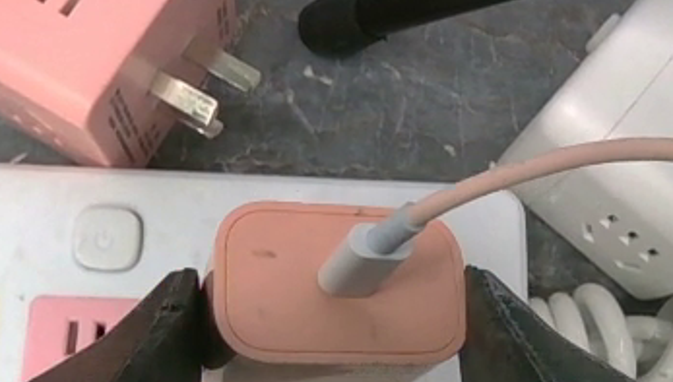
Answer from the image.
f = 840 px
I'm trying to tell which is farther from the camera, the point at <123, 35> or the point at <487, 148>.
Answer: the point at <487, 148>
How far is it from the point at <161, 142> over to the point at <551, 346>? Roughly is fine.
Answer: 6 inches
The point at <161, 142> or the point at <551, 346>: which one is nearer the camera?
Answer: the point at <551, 346>
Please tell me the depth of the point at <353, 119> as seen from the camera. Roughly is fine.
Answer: 10 inches
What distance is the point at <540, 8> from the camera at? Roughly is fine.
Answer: 10 inches
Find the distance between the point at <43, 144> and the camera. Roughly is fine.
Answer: 9 inches
